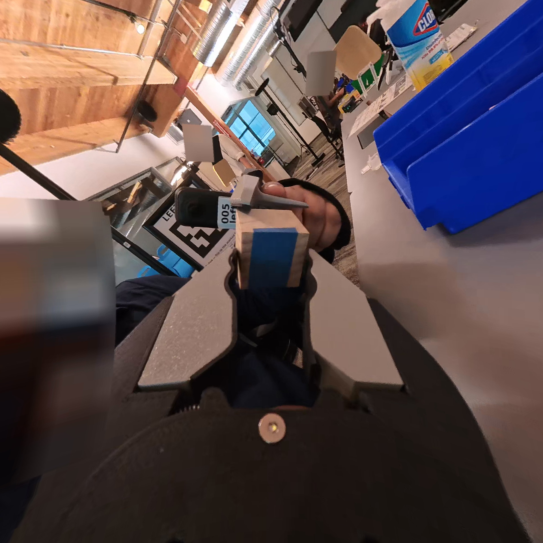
Does the point at x=521, y=288 or the point at x=196, y=313 sit farther from the camera? Use a full sentence.

Between the point at x=521, y=288 and the point at x=196, y=313, the greater distance from the camera belongs to the point at x=521, y=288.

Does the point at x=109, y=159 or the point at x=238, y=174 sit farther from the camera? Use a full sentence.

Between the point at x=109, y=159 and the point at x=238, y=174, the greater distance from the camera belongs to the point at x=109, y=159.

Does the point at x=434, y=383 or the point at x=264, y=178 sit farther from the camera? Use a full sentence.

Between the point at x=434, y=383 and the point at x=264, y=178, the greater distance from the camera belongs to the point at x=264, y=178.

Depth to the point at x=475, y=92, please. In cm, please. Use a full sentence.

The point at x=475, y=92 appears at a camera distance of 31.2 cm.

what's the real distance the point at x=521, y=288 to the point at x=109, y=159
In cm, please. Use a full sentence.

The straight-line distance between the point at x=521, y=288 and the point at x=109, y=159 is 538.0 cm.

Not the pixel distance, the real one: how far is the point at x=196, y=313 from the point at x=475, y=92 in cm? Use a full sentence.

The point at x=196, y=313 and the point at x=475, y=92 sit about 46.2 cm from each other.

